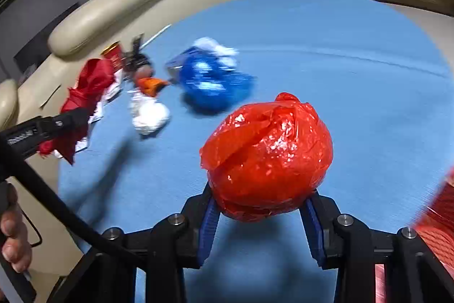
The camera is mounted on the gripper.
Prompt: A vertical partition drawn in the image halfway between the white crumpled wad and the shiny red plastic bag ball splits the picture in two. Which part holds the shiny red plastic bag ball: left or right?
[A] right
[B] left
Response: [A] right

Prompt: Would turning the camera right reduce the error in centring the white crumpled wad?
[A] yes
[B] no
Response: [B] no

